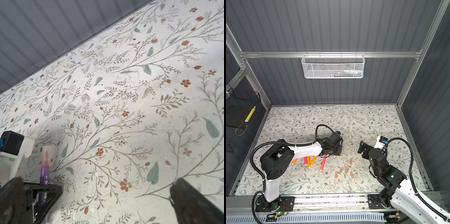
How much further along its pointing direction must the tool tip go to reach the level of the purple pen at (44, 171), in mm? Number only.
136
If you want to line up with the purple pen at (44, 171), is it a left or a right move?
left
